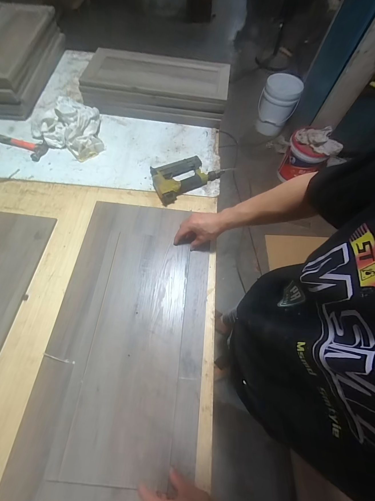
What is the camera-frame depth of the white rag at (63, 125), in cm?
79.3
